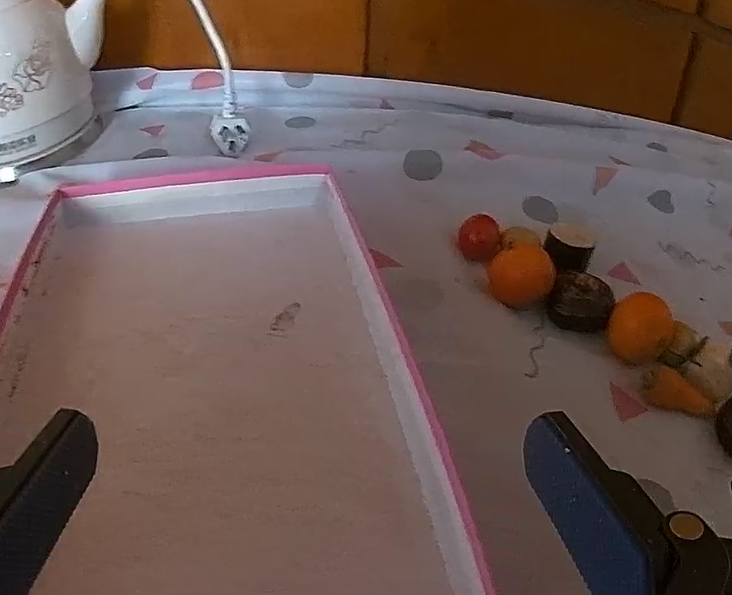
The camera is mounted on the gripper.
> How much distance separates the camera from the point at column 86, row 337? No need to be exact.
I'd estimate 0.23 m.
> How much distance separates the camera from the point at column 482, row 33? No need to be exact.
I'd estimate 0.47 m.
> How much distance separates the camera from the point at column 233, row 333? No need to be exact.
I'd estimate 0.25 m.
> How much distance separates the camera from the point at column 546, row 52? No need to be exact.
I'd estimate 0.49 m.
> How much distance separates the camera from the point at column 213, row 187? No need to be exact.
I'd estimate 0.32 m.
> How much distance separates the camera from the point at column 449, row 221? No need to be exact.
I'd estimate 0.35 m.
